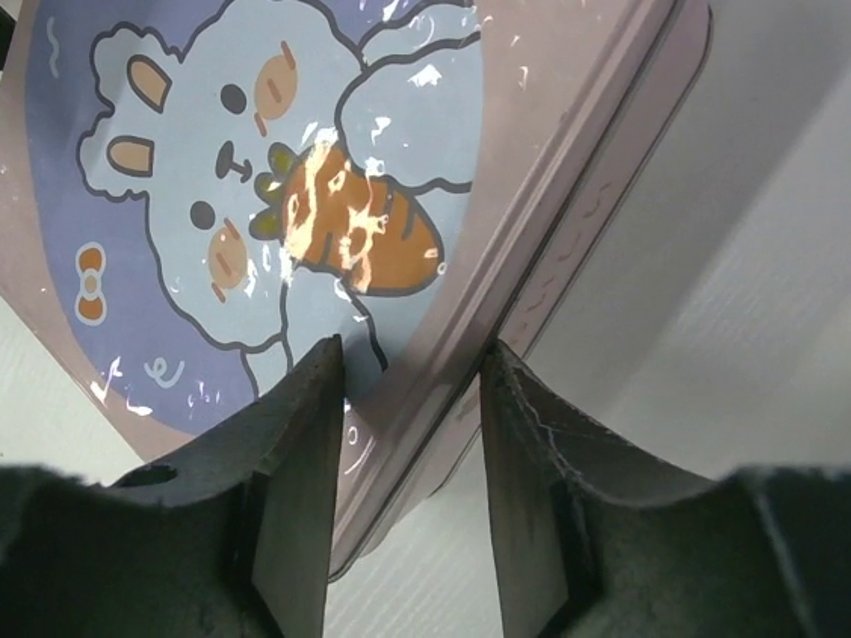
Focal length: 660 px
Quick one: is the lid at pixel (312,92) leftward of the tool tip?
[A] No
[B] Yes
[B] Yes
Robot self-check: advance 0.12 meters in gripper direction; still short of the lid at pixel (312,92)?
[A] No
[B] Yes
[A] No
